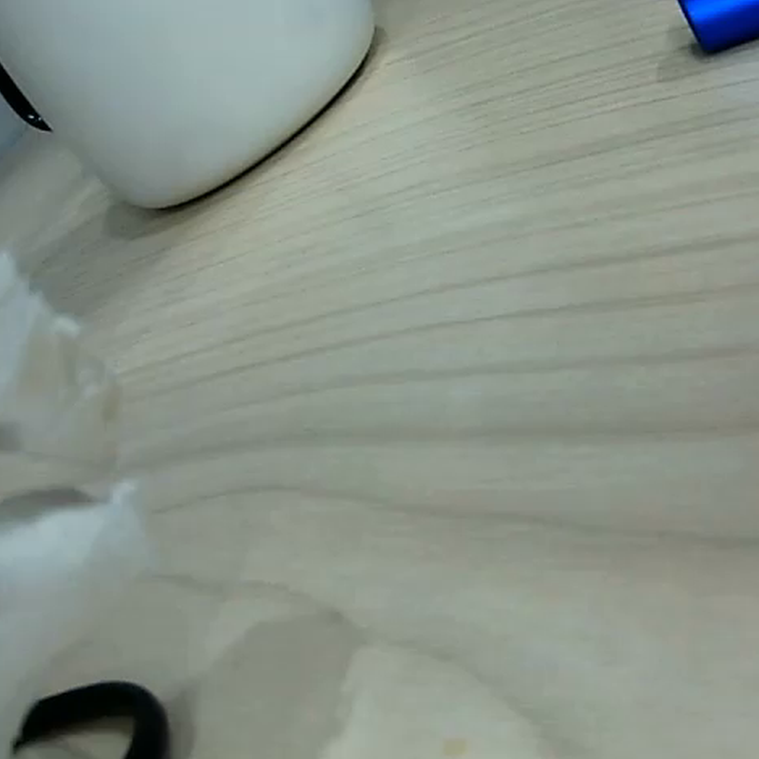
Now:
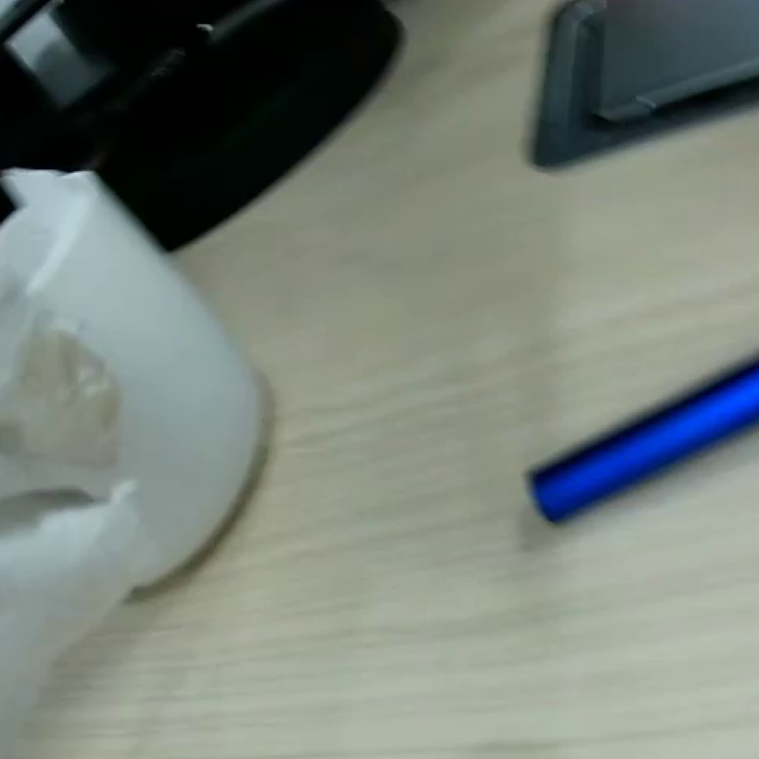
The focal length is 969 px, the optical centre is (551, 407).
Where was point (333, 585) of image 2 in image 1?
[430, 129]
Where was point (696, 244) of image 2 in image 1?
out of view
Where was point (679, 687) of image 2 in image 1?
out of view
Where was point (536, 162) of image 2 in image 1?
out of view
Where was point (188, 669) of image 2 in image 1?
[236, 240]
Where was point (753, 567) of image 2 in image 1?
out of view
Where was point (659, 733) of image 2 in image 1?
out of view
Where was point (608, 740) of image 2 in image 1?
[736, 189]
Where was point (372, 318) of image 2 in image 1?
out of view
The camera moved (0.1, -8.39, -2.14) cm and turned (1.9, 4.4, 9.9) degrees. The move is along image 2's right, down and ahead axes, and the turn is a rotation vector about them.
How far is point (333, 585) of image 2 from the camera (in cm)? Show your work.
Match in image 1: (430, 129)
Lens distortion: too large to triangulate
Estimated depth ≈ 20.8 cm
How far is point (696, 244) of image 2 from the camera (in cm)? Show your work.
Match in image 1: out of view, so can't triangulate
Estimated depth ≈ 19.9 cm
